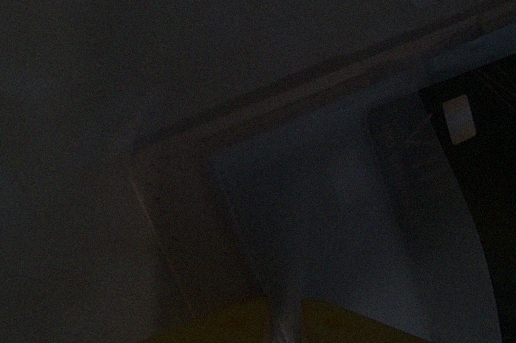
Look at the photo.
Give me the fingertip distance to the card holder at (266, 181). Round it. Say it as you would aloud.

three centimetres

